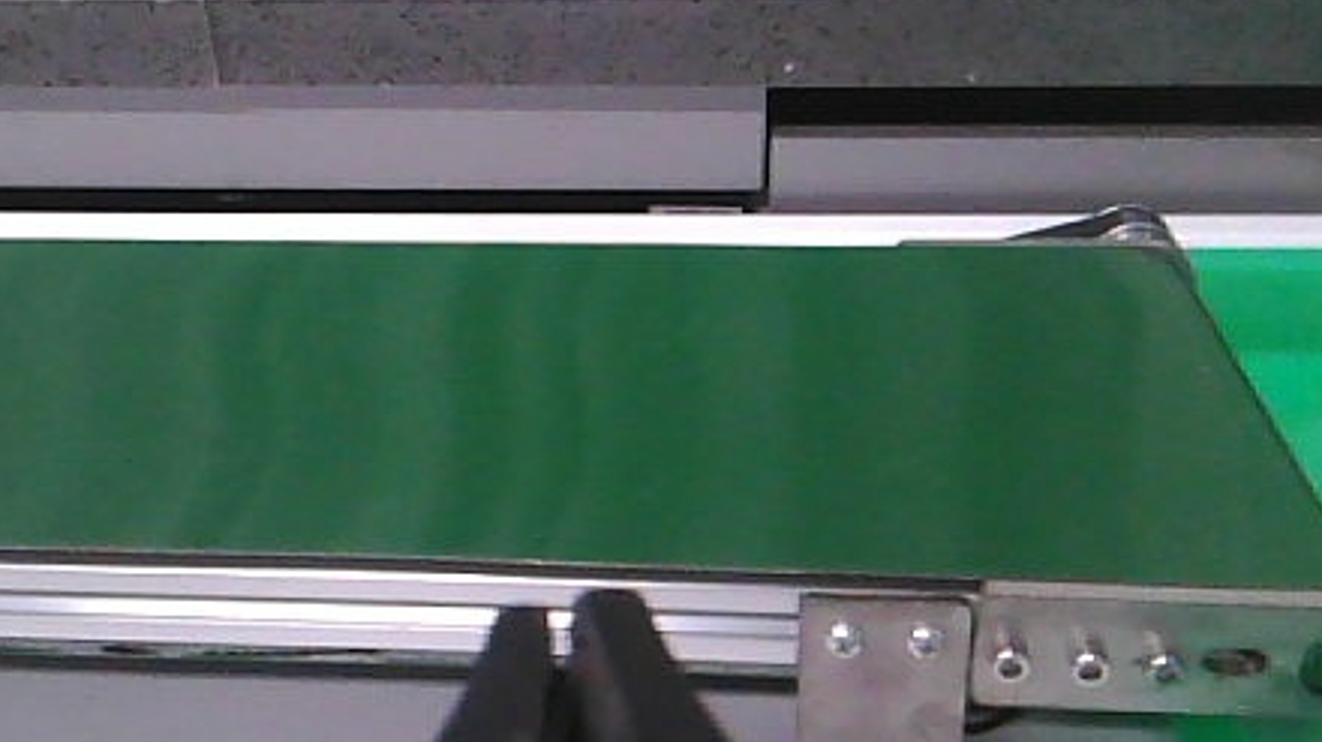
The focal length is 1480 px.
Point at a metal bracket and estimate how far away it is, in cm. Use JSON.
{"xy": [881, 659], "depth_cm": 29.8}
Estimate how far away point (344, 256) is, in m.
0.431
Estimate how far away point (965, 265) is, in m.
0.413
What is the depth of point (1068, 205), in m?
0.611
